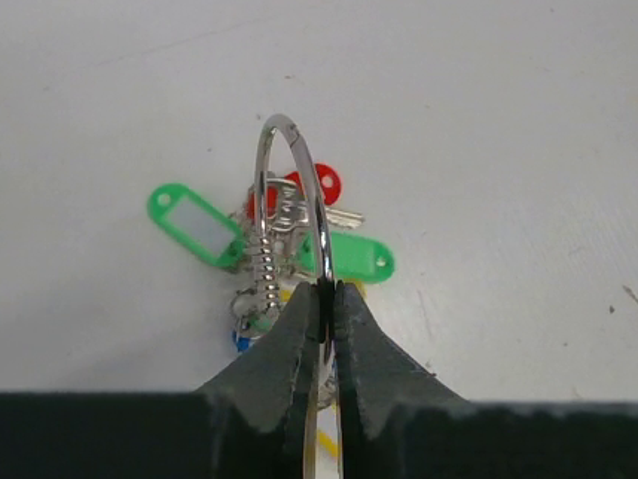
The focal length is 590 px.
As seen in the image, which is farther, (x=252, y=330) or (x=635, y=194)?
(x=635, y=194)

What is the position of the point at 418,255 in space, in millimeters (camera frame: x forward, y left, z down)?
(289, -50, 8)

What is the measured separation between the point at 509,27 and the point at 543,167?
0.09 m

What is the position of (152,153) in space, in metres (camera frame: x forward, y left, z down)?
(0.270, 0.077, -0.040)

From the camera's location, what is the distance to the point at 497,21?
33.1 centimetres

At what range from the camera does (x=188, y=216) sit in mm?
267

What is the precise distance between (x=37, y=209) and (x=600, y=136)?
298 millimetres

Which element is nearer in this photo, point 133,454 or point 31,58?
point 133,454

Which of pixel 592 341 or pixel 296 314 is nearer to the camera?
pixel 296 314

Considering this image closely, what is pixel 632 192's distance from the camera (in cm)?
32.7

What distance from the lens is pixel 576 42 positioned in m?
0.34

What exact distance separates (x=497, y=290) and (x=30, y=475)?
11.15 inches

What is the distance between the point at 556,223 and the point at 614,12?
151mm

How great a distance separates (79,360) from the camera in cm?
24.5

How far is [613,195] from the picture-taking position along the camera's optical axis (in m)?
0.32

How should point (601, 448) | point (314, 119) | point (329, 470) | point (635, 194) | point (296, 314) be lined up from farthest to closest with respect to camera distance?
point (635, 194), point (314, 119), point (329, 470), point (296, 314), point (601, 448)

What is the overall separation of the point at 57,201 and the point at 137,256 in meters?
0.04

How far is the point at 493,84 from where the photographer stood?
0.32 meters

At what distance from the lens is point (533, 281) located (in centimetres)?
30.0

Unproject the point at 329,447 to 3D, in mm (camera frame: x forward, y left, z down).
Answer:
(259, -5, 91)

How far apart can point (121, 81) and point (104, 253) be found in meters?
0.08

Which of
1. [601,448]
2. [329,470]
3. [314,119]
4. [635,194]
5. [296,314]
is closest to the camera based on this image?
[601,448]

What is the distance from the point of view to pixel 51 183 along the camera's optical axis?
25.7cm
